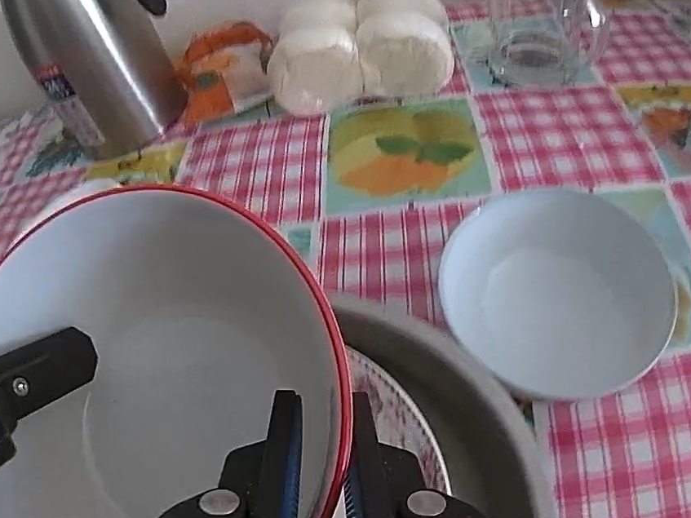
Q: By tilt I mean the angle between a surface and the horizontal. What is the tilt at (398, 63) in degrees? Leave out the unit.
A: 87
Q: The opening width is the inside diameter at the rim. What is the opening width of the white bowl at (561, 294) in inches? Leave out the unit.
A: 4.0
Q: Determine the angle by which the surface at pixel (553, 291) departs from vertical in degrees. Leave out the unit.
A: 82
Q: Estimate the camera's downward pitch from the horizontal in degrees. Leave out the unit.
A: 51
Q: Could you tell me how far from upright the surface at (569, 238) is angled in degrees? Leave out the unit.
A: 46
